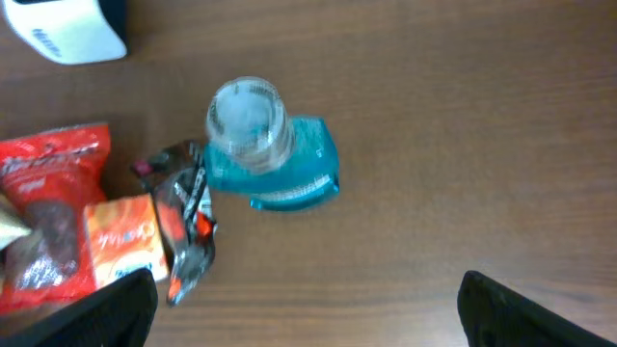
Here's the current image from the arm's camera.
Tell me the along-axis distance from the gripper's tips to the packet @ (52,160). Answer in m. 0.193
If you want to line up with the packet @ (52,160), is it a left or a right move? left
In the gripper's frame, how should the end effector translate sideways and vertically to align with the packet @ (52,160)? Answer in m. left 0.237 and down 0.038
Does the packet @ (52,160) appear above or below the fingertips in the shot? above
